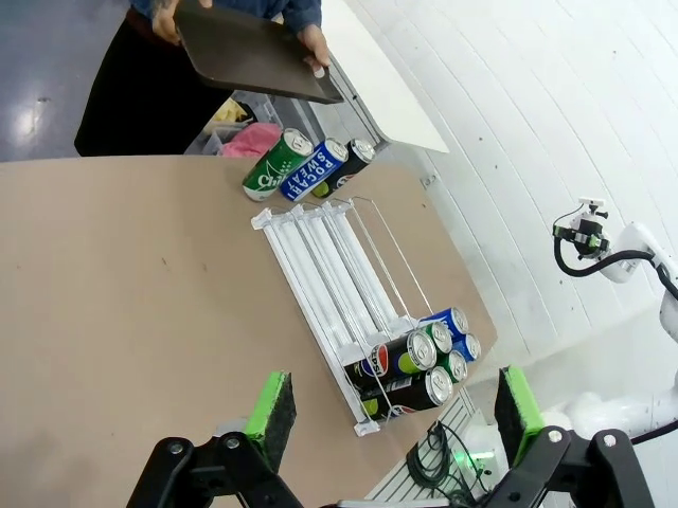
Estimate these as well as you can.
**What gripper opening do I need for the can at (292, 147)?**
4.6 cm

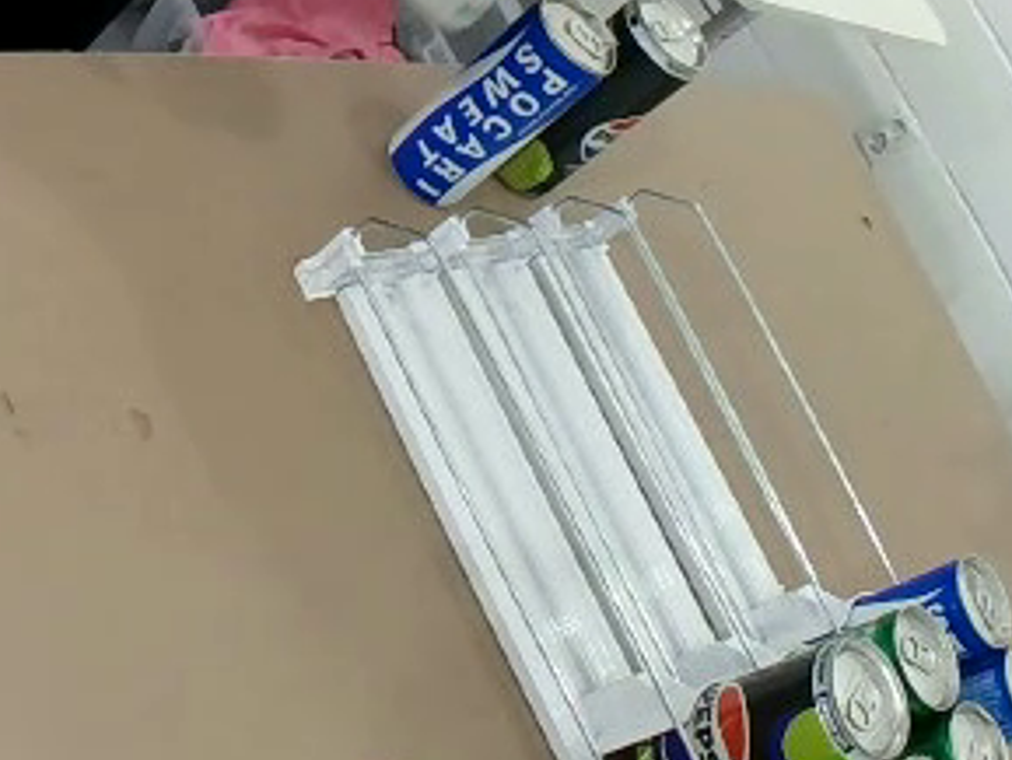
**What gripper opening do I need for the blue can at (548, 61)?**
4.8 cm

